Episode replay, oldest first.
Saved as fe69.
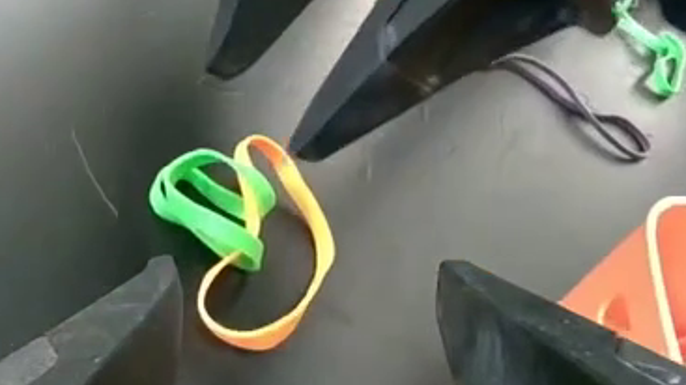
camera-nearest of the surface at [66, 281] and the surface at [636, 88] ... surface at [66, 281]
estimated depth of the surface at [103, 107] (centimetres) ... 18.9
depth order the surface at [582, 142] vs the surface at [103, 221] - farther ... surface at [582, 142]
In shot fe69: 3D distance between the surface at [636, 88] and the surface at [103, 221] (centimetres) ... 32.8
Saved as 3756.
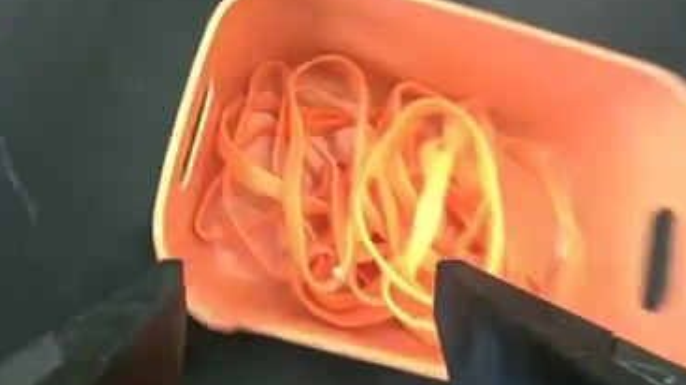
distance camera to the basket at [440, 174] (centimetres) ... 19.7
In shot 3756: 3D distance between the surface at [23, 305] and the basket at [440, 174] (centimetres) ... 14.2
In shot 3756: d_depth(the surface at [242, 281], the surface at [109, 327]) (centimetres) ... 11.4
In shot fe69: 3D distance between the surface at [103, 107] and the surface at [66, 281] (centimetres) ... 6.5
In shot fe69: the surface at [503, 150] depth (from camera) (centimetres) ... 27.8
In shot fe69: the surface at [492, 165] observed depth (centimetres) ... 26.8
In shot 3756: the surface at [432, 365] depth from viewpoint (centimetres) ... 17.9
